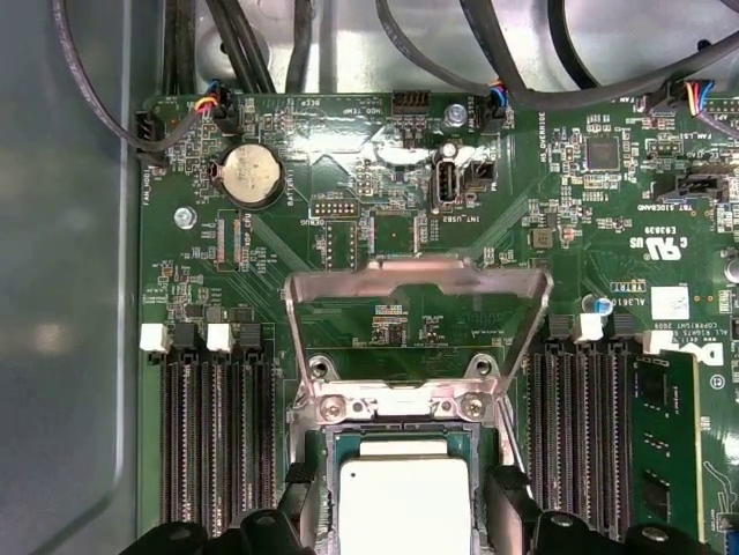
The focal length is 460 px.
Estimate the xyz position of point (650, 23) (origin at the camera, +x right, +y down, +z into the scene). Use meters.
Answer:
(0.110, -0.102, 0.177)

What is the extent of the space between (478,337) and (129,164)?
0.436 feet

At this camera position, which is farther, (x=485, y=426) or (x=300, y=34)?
(x=300, y=34)

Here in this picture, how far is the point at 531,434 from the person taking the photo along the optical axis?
154mm

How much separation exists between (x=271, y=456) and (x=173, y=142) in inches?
4.26

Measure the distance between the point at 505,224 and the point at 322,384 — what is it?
8.3 centimetres

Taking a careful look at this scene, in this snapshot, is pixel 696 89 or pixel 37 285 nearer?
pixel 37 285

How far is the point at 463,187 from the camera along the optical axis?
159 millimetres

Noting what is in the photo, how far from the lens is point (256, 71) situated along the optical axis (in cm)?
17.3

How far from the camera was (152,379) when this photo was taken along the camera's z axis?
15.4 centimetres

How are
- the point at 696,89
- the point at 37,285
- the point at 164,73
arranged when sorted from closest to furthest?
the point at 37,285 → the point at 696,89 → the point at 164,73

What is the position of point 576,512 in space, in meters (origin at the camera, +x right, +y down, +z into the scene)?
(0.069, 0.077, 0.151)

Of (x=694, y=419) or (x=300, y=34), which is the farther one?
(x=300, y=34)

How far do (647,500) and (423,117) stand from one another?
145 millimetres

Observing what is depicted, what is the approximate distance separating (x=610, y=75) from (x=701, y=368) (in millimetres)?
114

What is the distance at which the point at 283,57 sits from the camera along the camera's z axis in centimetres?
17.9

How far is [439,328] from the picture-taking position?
0.517 feet

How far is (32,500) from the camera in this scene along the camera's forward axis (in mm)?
111

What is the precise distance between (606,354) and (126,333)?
161mm

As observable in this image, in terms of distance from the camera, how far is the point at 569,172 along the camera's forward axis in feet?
0.53

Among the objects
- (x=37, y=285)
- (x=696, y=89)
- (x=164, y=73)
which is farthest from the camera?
(x=164, y=73)

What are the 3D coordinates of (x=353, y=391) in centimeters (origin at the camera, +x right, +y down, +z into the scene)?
(-0.5, 3.5, 15.0)

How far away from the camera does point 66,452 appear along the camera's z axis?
4.84 inches
